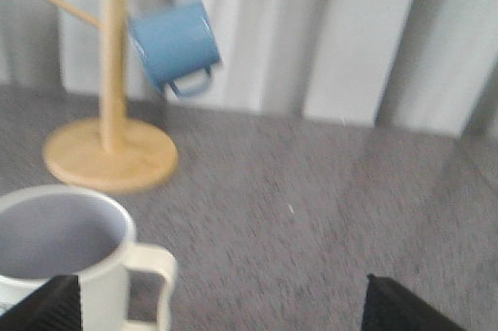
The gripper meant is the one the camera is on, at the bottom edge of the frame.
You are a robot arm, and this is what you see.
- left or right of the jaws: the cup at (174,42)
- Left
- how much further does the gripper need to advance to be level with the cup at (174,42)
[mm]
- 330 mm
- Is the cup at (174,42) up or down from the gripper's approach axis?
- Up
